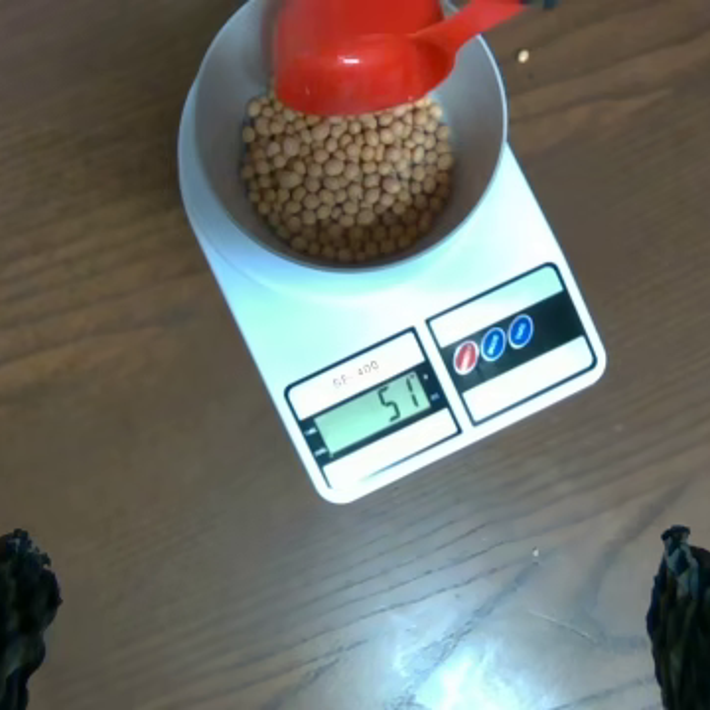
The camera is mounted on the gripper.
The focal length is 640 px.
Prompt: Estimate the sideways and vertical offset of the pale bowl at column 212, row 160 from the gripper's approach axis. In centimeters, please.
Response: You'd move 5.7 cm to the left and 3.1 cm up.

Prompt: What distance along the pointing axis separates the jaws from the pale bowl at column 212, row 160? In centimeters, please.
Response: The pale bowl at column 212, row 160 is 18.6 cm ahead.

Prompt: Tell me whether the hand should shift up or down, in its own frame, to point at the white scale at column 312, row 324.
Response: Move down.

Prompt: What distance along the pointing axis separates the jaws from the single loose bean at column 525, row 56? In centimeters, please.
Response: The single loose bean at column 525, row 56 is 29.2 cm ahead.

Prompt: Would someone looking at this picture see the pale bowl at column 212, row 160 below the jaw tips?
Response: No.

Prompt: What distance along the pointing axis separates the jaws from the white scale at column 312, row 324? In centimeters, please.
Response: The white scale at column 312, row 324 is 20.0 cm ahead.

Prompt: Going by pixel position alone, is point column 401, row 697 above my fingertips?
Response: No.

